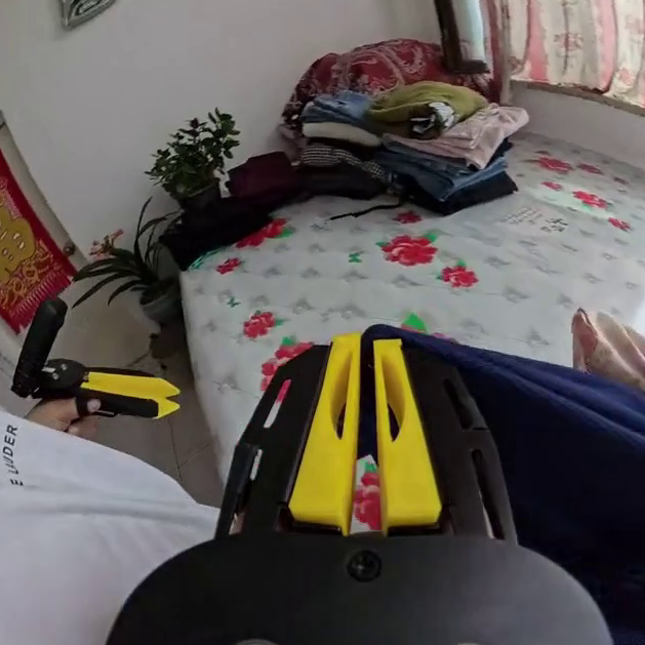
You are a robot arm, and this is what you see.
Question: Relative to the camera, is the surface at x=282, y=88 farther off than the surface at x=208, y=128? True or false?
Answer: True

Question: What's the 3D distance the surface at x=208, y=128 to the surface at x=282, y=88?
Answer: 26.8 inches

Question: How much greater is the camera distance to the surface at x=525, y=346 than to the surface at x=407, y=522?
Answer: 14.7 inches

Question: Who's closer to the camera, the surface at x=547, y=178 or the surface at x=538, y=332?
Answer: The surface at x=538, y=332

